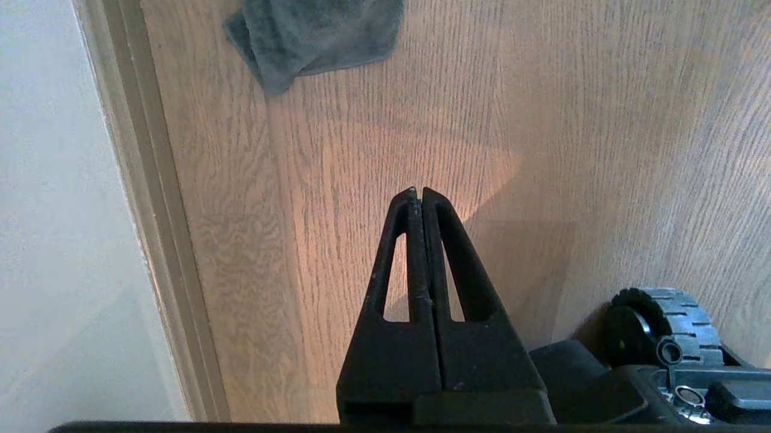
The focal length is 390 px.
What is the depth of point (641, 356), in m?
0.451
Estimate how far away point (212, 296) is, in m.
0.546
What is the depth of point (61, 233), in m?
0.326
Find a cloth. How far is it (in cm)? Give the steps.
Location: (314, 36)
Edges: (236, 47), (394, 47)
Size in the image = 394 - 236 = 158 px
True size ~ 16.7 cm
Depth = focal length * true size / size in the image = 390 * 16.7 / 158 = 41.2 cm
